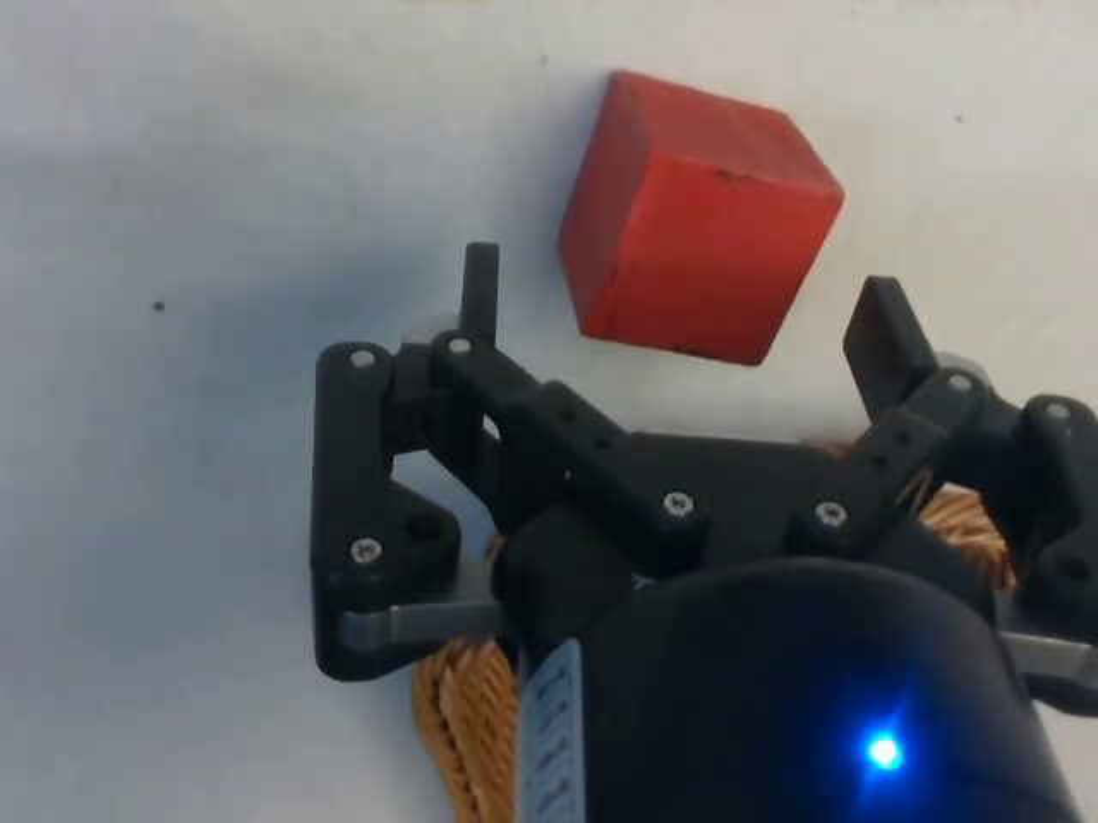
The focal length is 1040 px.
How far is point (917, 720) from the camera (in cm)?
10.5
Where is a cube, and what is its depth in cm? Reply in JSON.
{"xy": [700, 216], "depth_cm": 23.1}
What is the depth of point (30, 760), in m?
0.396
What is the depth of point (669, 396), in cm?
32.8
